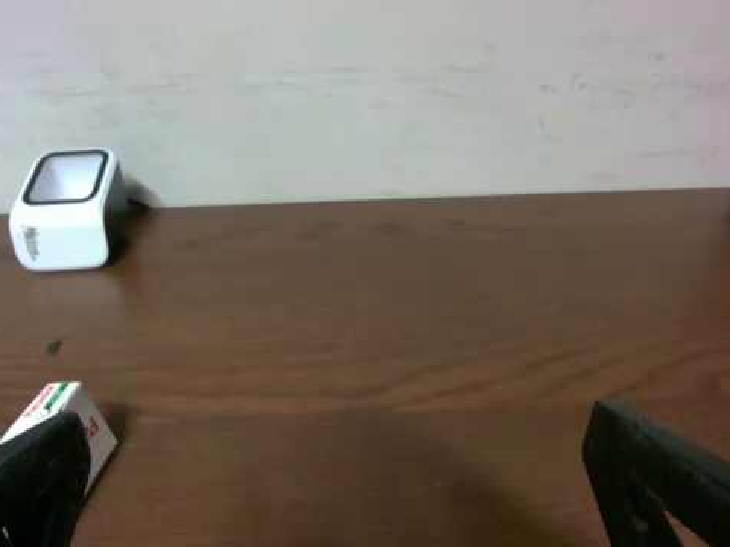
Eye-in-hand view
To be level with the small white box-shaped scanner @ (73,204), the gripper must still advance 37.4 cm.
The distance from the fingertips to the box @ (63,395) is 22.3 cm.
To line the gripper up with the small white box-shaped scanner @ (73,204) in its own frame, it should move 24.1 cm left and 6.3 cm down.
